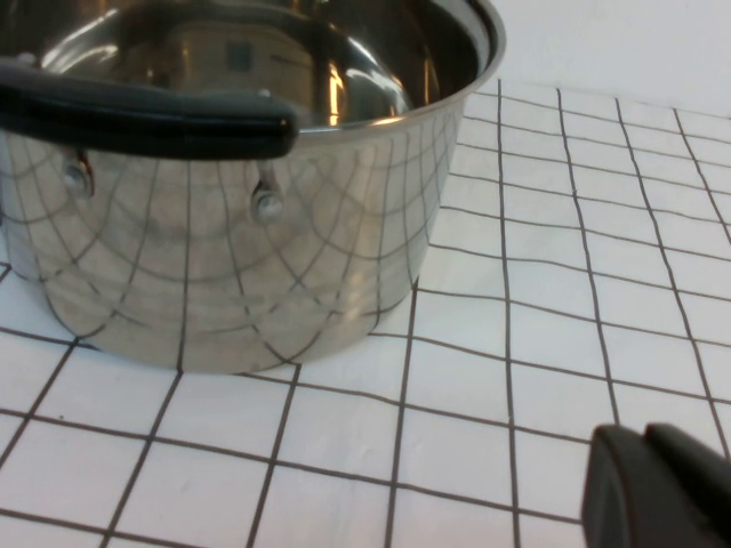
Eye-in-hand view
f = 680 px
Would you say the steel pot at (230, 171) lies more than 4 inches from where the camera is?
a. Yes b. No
a
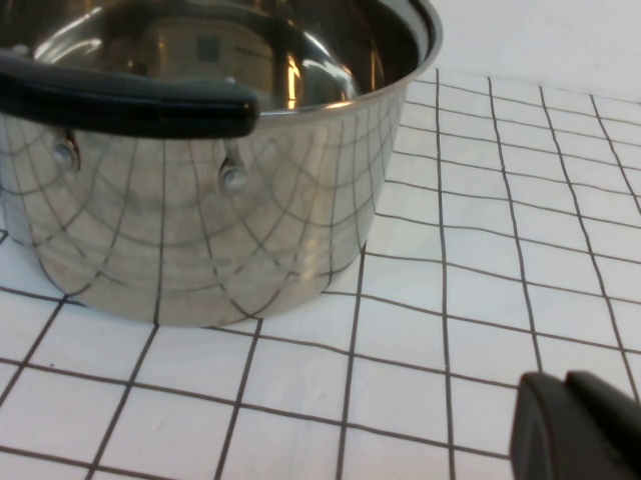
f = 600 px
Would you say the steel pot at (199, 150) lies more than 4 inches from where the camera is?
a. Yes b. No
a
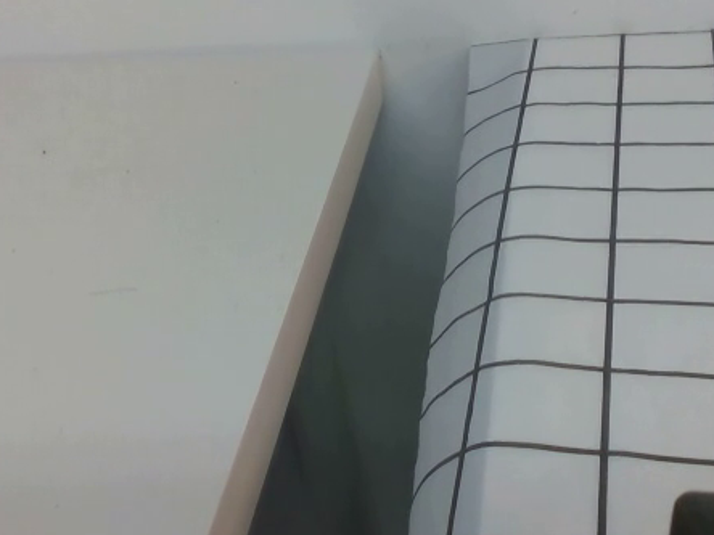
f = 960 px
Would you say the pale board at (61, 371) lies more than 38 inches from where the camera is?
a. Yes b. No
b
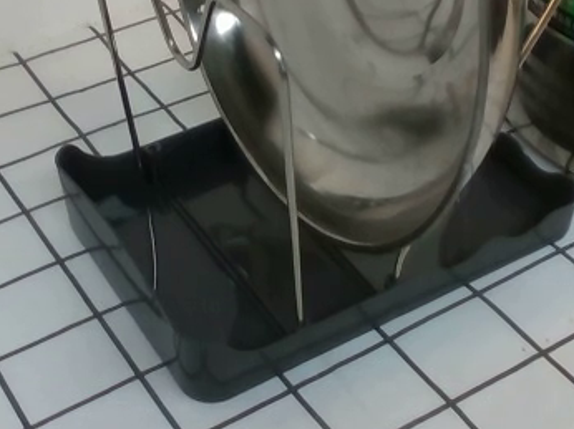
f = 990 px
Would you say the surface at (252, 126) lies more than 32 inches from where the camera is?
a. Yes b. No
b
